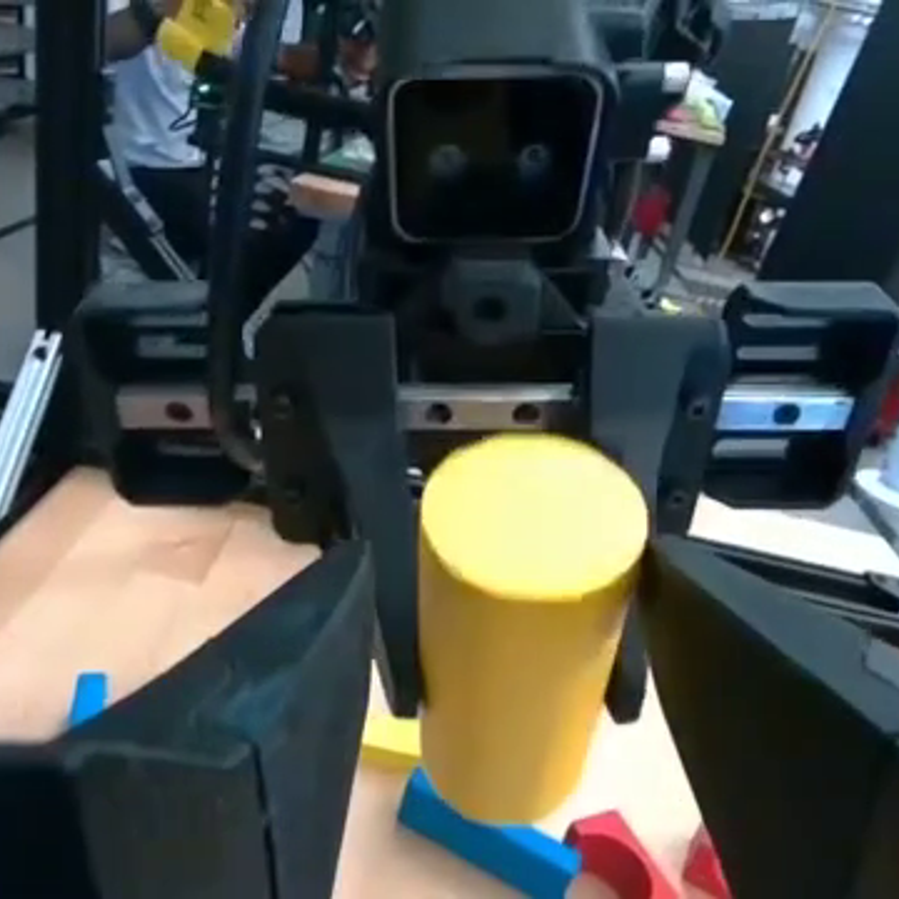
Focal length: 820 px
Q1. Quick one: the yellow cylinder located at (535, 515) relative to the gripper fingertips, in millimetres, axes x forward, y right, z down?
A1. (-3, 5, -10)

